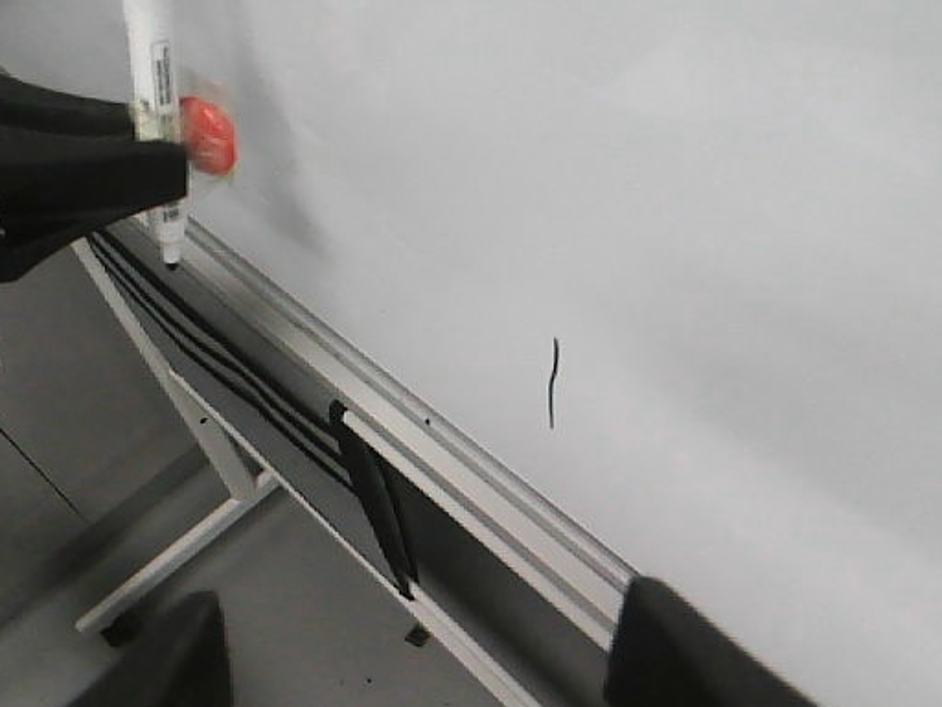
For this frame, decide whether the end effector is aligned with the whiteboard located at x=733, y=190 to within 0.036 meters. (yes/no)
No
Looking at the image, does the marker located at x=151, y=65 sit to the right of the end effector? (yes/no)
No
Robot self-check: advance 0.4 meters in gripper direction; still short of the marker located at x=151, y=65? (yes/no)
No
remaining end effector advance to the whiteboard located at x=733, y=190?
100 millimeters
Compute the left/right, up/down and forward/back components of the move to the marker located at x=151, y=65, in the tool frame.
Left 84 millimeters, up 71 millimeters and forward 206 millimeters
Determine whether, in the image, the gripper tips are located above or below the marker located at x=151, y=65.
Below
